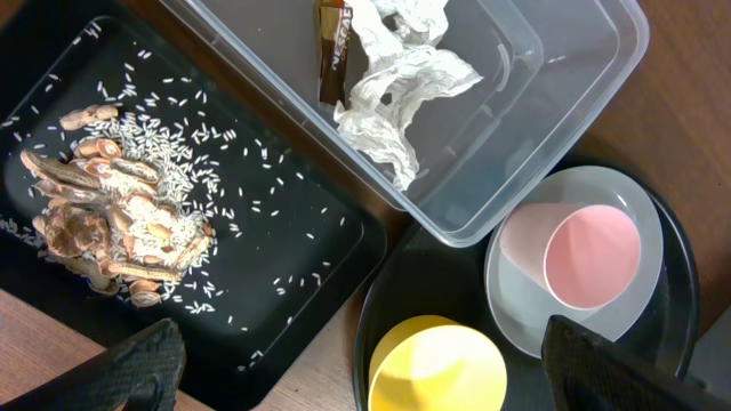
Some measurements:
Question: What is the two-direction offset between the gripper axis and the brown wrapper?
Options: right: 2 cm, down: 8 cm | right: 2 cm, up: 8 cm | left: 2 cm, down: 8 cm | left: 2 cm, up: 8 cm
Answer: left: 2 cm, up: 8 cm

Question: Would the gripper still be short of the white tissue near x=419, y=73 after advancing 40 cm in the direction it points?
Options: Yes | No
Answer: No

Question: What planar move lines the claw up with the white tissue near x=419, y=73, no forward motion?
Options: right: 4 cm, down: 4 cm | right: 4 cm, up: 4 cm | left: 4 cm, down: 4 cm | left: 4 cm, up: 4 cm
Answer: right: 4 cm, up: 4 cm

